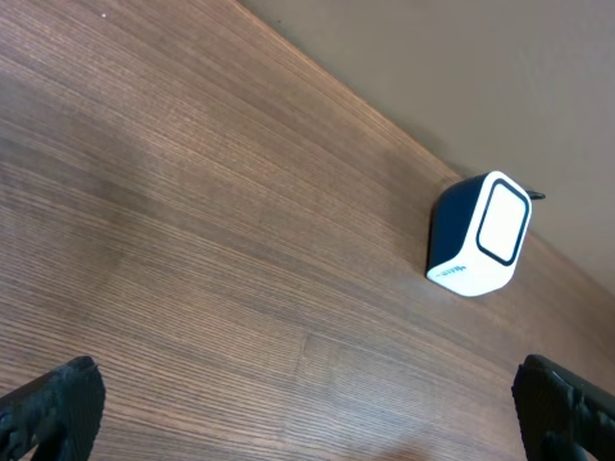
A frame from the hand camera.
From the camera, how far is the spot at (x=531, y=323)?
about 0.573 meters
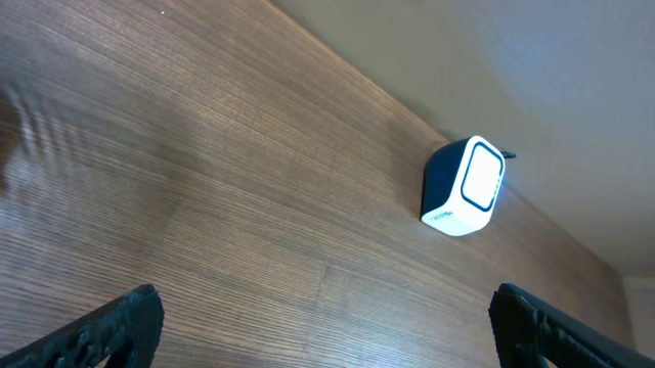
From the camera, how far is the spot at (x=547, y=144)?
about 0.536 meters
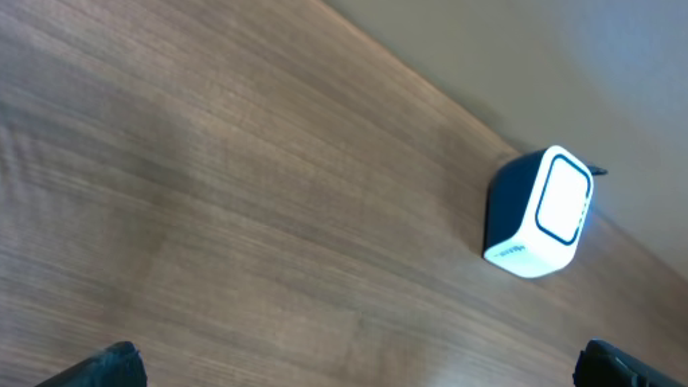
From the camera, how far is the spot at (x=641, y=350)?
about 0.593 meters
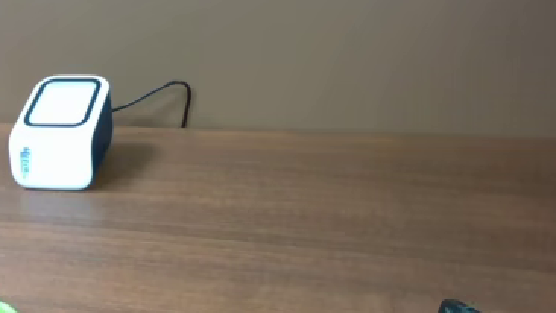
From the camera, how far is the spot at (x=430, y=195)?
about 0.511 meters
